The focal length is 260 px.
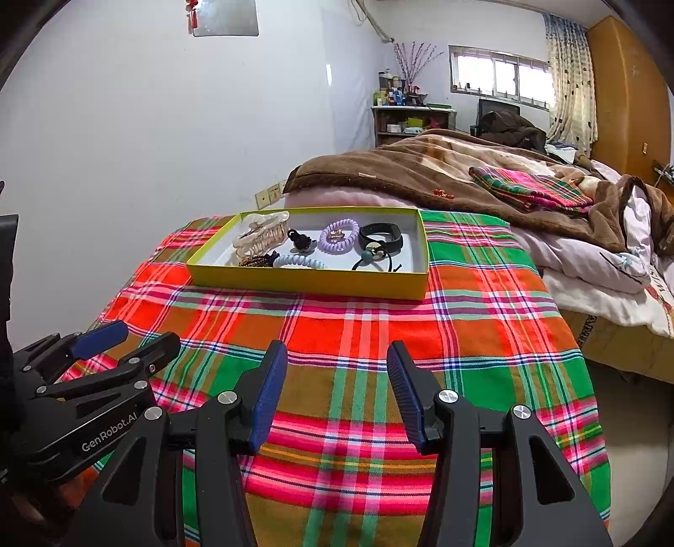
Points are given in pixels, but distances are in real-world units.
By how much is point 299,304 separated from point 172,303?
0.543ft

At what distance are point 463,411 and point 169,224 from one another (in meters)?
1.104

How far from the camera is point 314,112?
1388 millimetres

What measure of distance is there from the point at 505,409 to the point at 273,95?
1507mm

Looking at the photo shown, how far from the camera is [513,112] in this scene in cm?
156.3

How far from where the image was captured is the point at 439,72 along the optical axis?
1.743 meters

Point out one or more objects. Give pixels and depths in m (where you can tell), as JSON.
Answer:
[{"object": "black band", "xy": [381, 236]}, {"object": "yellow tray", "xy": [308, 282], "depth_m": 0.257}, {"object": "pale blue coil tie", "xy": [299, 262]}, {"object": "purple coil hair tie", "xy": [338, 237]}]

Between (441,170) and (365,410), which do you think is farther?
(441,170)

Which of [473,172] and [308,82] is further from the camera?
[308,82]

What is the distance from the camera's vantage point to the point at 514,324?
199mm

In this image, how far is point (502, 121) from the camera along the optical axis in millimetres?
1518

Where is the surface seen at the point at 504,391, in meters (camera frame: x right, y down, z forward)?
(0.129, 0.083, 0.153)

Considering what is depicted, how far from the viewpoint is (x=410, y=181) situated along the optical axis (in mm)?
570

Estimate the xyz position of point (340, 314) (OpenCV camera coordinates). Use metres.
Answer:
(0.005, 0.030, 0.239)

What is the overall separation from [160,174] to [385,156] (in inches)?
32.28

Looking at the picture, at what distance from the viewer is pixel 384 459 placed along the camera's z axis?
134 mm

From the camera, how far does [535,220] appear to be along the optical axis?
0.419 metres

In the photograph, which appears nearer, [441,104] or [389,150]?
[389,150]
